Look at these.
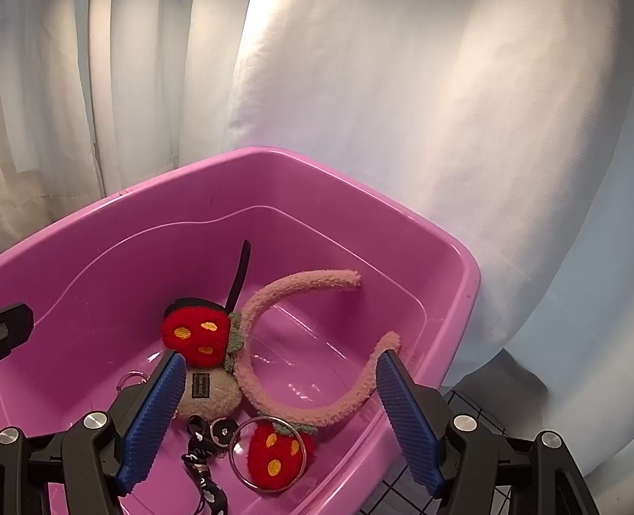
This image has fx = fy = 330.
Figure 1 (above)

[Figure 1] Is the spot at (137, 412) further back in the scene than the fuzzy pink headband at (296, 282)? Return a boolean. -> False
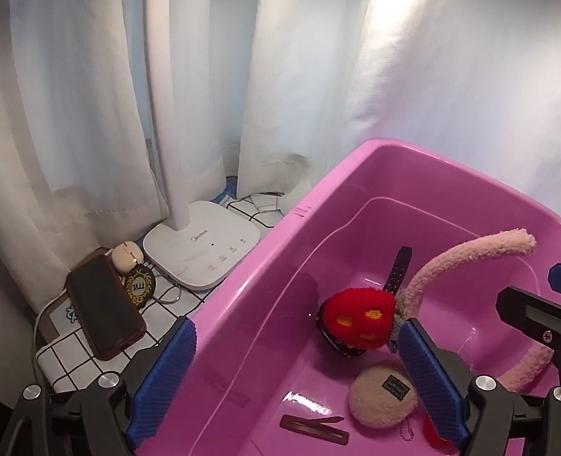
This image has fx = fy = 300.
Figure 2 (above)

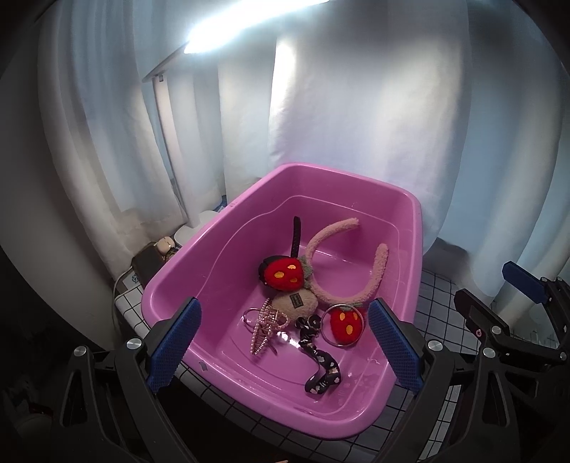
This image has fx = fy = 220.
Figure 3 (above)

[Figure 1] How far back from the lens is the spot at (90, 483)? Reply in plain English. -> The distance from the camera to the spot at (90, 483) is 4.3 cm.
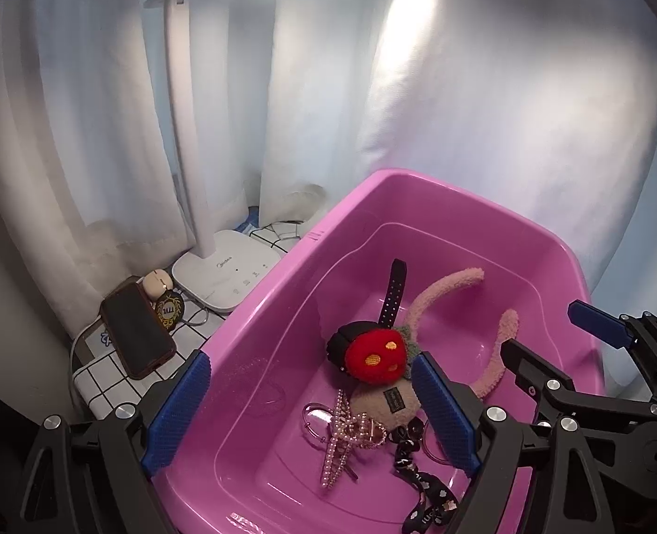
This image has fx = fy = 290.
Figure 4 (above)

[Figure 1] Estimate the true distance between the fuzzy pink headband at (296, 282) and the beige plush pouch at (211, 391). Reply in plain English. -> The actual distance between the fuzzy pink headband at (296, 282) and the beige plush pouch at (211, 391) is close to 12.7 cm.
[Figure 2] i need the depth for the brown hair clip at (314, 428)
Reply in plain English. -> From where the picture was taken, the brown hair clip at (314, 428) is about 23.5 cm away.
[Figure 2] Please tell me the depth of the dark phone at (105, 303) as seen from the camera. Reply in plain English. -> The distance from the camera to the dark phone at (105, 303) comes out to 32.4 cm.
